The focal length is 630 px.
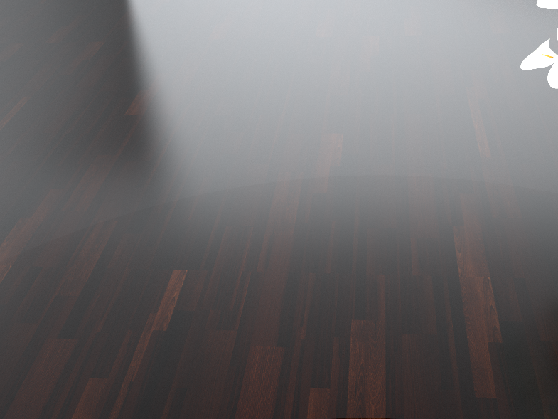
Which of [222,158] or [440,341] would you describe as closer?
[440,341]

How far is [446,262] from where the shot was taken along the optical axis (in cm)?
175

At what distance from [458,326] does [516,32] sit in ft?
5.90

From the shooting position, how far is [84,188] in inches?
86.2

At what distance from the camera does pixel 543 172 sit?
79.2 inches

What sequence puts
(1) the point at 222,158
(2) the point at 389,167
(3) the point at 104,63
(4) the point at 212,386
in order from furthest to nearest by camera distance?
(3) the point at 104,63
(1) the point at 222,158
(2) the point at 389,167
(4) the point at 212,386

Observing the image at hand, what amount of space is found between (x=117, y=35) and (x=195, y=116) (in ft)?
3.28

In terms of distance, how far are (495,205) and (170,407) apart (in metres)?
1.11

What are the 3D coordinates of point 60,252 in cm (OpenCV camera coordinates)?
(-66, 13, 195)

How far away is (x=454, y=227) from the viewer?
73.1 inches

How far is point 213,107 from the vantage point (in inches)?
99.9

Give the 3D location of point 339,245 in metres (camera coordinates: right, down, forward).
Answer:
(0.18, 0.10, 1.85)

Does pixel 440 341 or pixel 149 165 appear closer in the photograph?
pixel 440 341

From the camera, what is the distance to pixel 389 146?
2209mm

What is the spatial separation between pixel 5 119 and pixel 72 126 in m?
0.32

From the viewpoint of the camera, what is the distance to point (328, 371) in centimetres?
152

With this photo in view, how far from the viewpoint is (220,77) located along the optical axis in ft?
8.98

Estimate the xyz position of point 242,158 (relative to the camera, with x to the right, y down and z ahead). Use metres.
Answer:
(-0.13, -0.18, 2.23)

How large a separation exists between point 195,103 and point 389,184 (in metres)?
0.95

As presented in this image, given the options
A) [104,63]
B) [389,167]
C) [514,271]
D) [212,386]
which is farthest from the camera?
[104,63]

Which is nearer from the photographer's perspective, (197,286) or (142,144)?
(197,286)

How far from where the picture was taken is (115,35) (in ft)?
10.5

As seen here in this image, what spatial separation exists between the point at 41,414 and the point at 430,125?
1.55 m
